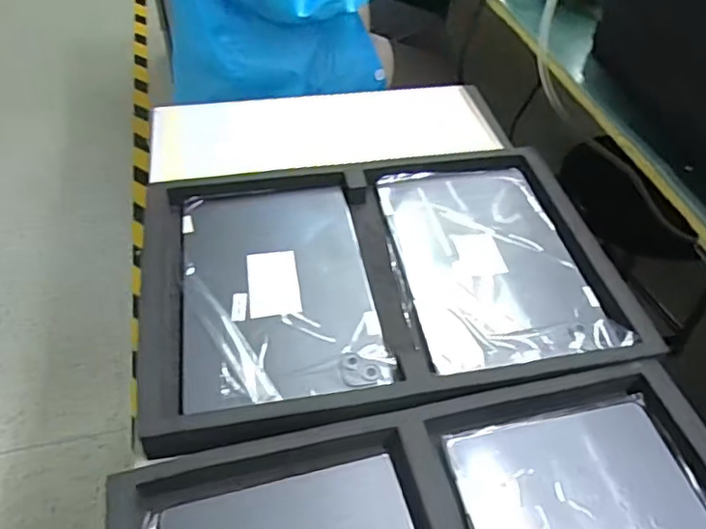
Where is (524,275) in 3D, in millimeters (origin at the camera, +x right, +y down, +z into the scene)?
(164, 11, 576)

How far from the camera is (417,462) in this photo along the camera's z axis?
429mm

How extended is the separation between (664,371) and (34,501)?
1005 mm

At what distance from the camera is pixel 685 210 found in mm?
502

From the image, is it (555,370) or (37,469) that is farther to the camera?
(37,469)

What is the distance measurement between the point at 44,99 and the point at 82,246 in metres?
0.554

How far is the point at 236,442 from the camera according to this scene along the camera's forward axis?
1.483 ft

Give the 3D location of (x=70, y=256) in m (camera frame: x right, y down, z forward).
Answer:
(-0.649, -0.019, 1.388)

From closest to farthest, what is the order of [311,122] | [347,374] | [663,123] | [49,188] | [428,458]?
1. [428,458]
2. [347,374]
3. [663,123]
4. [311,122]
5. [49,188]

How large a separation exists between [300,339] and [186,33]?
0.699m

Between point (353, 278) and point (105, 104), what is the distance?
139.5 cm

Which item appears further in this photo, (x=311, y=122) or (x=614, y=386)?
(x=311, y=122)

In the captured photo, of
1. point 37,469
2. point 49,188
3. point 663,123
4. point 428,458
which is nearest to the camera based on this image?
point 428,458

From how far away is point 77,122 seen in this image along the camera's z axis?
1.648 metres

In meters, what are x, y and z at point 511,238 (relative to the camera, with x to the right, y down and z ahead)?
(0.160, -0.026, 0.609)

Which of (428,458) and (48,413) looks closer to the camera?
(428,458)

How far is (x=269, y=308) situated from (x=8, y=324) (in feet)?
3.193

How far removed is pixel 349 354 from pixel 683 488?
10.52 inches

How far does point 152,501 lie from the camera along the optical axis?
42.0cm

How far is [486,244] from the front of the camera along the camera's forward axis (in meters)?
0.610

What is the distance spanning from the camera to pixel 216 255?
1.876 ft

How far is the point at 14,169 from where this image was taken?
155.3 cm

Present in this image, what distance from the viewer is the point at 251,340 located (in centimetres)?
50.8
